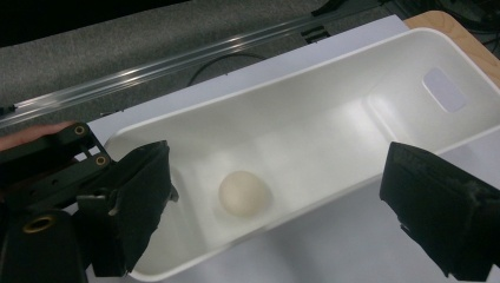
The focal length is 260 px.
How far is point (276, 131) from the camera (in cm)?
27.4
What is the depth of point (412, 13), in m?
1.180
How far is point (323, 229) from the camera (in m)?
0.240
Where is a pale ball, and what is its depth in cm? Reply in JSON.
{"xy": [244, 192], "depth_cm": 25.3}
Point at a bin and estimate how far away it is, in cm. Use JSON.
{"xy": [329, 118], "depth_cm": 28.3}
